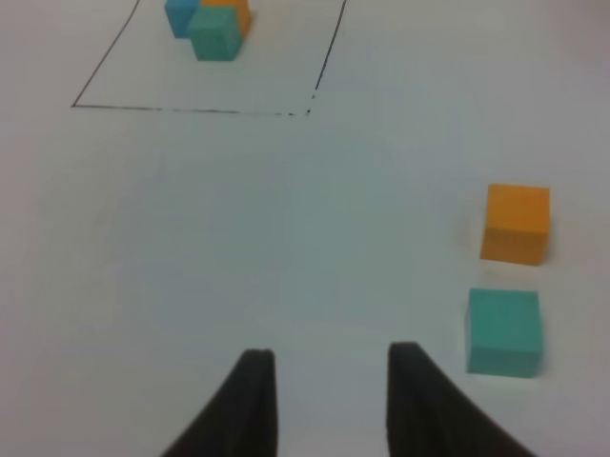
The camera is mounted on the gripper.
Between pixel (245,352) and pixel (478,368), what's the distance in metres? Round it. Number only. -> 0.15
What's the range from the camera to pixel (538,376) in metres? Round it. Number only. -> 0.36
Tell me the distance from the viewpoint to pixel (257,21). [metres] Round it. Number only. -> 0.64
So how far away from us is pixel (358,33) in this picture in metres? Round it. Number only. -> 0.61
